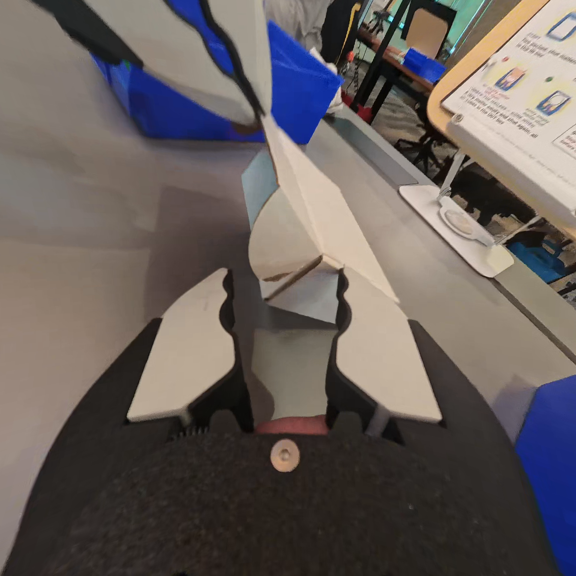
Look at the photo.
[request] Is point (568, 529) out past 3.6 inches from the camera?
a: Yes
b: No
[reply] a
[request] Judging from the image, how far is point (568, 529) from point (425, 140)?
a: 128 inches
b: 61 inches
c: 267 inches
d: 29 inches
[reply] a
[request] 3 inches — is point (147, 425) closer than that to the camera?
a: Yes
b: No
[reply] a
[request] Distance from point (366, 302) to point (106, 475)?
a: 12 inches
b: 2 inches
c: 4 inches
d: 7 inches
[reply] c
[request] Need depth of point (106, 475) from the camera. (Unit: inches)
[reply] 2 inches
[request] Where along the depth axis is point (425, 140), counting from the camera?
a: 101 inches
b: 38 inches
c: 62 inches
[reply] a
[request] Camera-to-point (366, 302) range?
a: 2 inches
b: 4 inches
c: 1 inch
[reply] b
